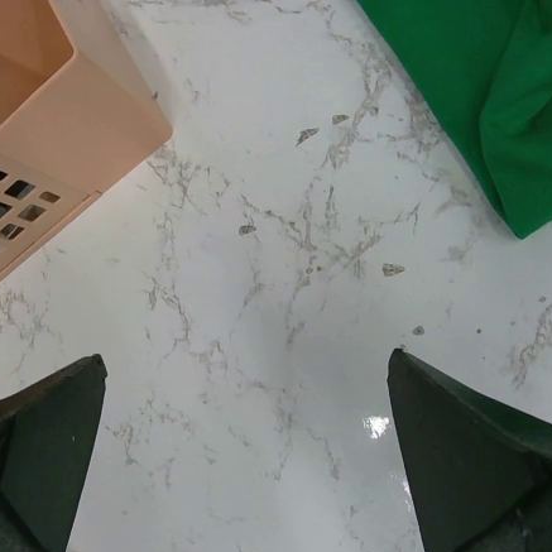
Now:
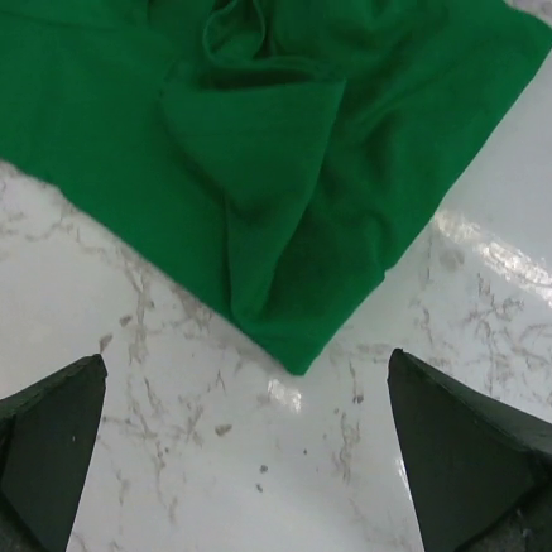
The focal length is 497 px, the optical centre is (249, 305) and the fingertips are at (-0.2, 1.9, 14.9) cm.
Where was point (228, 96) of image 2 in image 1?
out of view
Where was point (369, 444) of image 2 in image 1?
out of view
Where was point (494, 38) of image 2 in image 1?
out of view
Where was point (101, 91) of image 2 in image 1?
out of view
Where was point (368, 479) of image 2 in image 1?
[542, 394]
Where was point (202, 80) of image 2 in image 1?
out of view
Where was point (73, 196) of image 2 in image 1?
out of view
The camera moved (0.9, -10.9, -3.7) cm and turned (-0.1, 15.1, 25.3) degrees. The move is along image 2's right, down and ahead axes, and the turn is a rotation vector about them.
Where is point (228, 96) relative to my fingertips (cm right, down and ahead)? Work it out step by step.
Match in image 1: out of view, so can't triangulate
Depth by eye ≈ 25.5 cm
Right of the camera = (x - centre x) × depth / focal length = (228 - 249) × 25.5 / 497 = -1.1 cm
Down from the camera = (y - centre y) × depth / focal length = (96 - 305) × 25.5 / 497 = -10.7 cm
From the fingertips = (right, down, depth) - fingertips = (-1.1, -10.7, 25.5) - (-0.2, 1.9, 14.9) = (-0.9, -12.6, 10.6) cm
Between the fingers? no
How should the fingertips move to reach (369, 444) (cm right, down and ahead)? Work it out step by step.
Match in image 1: out of view, so can't triangulate
Depth by eye ≈ 28.7 cm
Right of the camera = (x - centre x) × depth / focal length = (369 - 249) × 28.7 / 497 = 6.9 cm
Down from the camera = (y - centre y) × depth / focal length = (444 - 305) × 28.7 / 497 = 8.0 cm
From the fingertips = (right, down, depth) - fingertips = (6.9, 8.0, 28.7) - (-0.2, 1.9, 14.9) = (7.1, 6.1, 13.8) cm
Between the fingers? no
